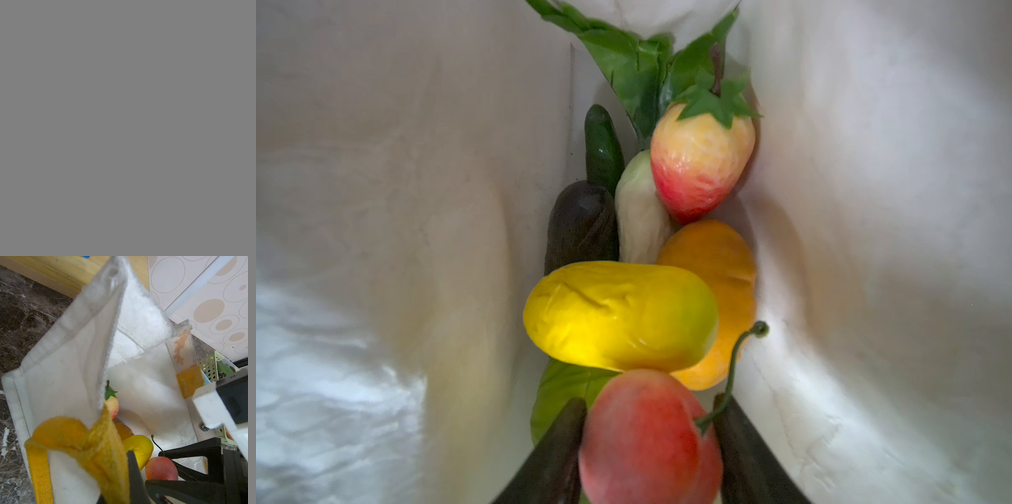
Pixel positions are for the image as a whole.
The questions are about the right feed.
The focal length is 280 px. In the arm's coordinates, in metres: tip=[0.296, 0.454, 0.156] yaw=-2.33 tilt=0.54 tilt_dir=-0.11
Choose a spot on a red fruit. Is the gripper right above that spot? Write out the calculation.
Red fruit: pixel (637, 440)
Going straight down, the gripper lands at: (648, 410)
Offset right in the picture: about 0.004 m
Offset up in the picture: about 0.006 m (measured parallel to the ground, though from here the point appears below the landing spot)
Picture right, in the arm's axes = (cos(yaw), sin(yaw)) = (cos(-2.33), sin(-2.33)) = (-0.688, -0.725)
Picture up, in the arm's axes = (-sin(yaw), cos(yaw)) = (0.725, -0.688)
Move = offset right * picture right + offset up * picture up = 0.004 * (-0.688, -0.725) + 0.006 * (0.725, -0.688) = (0.002, -0.007) m
New position = tip + move = (0.296, 0.454) + (0.002, -0.007) = (0.298, 0.447) m
Distance to move = sqrt(0.002^2 + (-0.007)^2) = 0.007 m
Lined up (within 0.02 m)? 0.007 < 0.02, so yes
